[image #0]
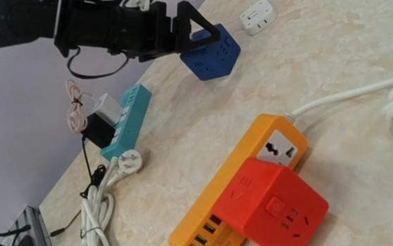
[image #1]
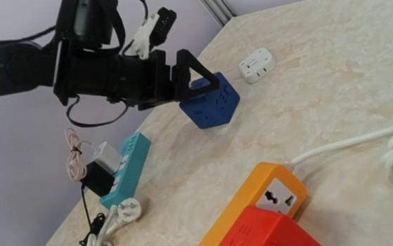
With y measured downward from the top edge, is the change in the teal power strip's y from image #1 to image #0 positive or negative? negative
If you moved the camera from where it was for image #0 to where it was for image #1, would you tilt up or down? up
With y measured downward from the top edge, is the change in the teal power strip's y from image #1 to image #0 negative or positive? negative
